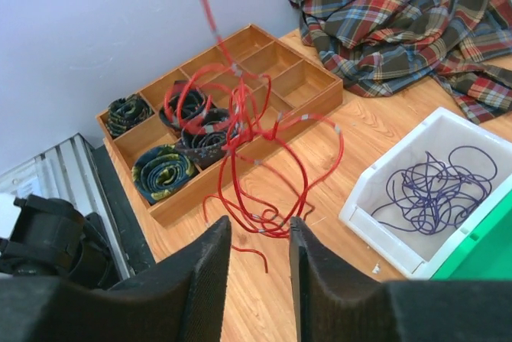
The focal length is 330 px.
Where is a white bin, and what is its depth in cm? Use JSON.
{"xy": [409, 255], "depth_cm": 34.5}
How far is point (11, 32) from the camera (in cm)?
48.1
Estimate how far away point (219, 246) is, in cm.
12.3
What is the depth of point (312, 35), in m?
0.620
